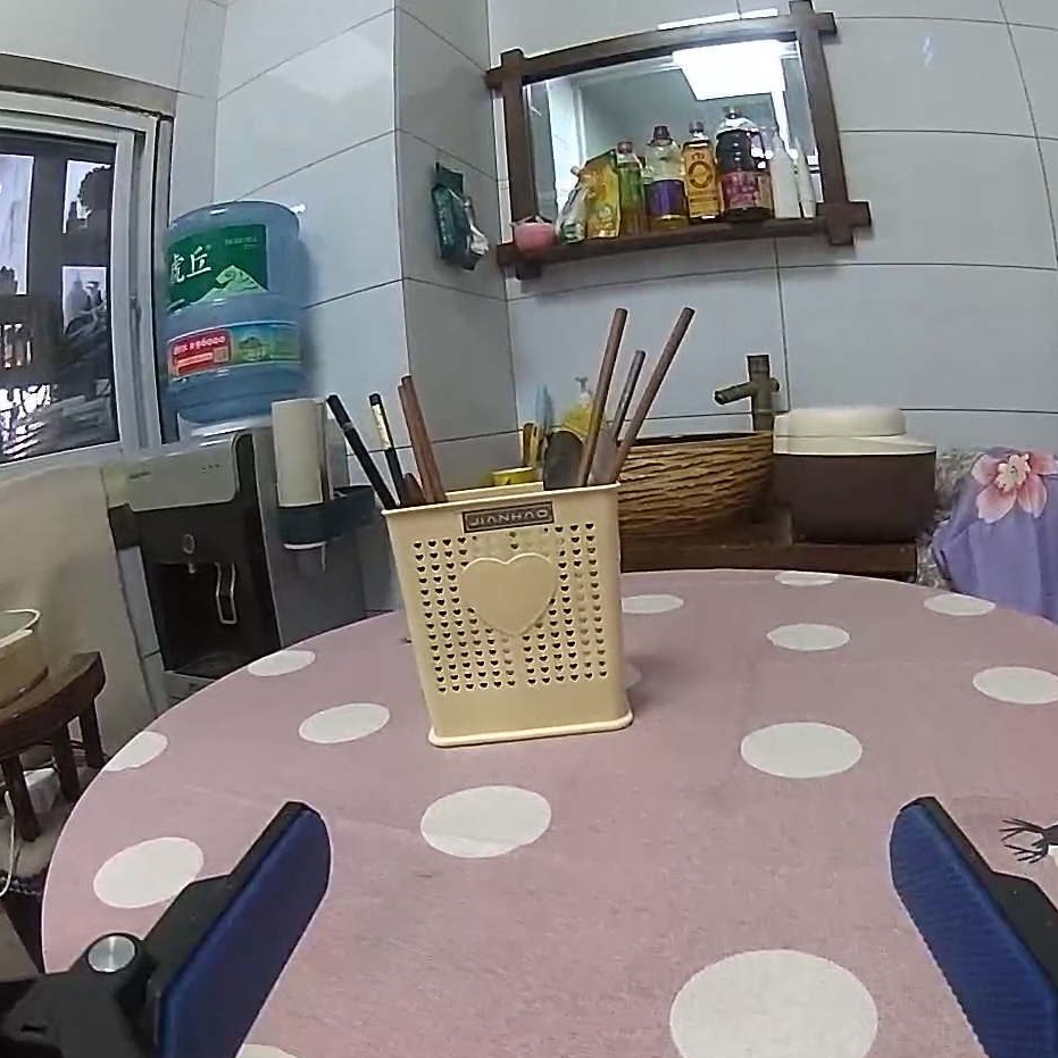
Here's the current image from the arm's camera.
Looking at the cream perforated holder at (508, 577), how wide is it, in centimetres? 12.9 centimetres
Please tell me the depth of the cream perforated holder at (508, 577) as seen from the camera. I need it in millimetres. 409 millimetres
